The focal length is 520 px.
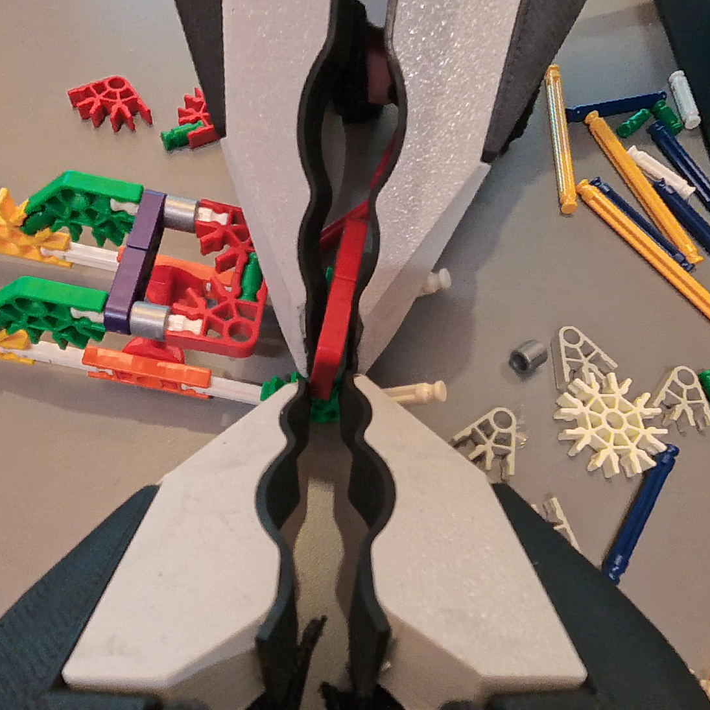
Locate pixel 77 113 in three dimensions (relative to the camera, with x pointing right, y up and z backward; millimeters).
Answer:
(-112, 94, -222)

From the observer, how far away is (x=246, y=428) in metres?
0.107

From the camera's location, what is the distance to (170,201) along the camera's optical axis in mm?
154

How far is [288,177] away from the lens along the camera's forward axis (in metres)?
0.132

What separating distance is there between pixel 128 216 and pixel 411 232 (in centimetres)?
8.3

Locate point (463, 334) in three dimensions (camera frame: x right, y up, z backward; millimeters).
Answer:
(39, 5, -198)

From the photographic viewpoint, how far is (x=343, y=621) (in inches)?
5.52

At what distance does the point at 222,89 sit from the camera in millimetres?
130

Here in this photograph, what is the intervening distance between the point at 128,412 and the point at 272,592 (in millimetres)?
113

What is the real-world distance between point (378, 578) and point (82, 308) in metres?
0.105

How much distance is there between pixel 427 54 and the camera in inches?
4.86

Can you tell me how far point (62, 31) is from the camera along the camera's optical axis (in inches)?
9.60

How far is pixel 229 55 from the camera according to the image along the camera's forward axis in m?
0.128

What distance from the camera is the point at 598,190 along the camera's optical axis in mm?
237

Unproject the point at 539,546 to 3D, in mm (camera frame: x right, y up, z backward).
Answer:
(28, -30, -79)

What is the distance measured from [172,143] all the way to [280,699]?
0.202 meters

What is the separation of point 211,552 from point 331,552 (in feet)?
0.268
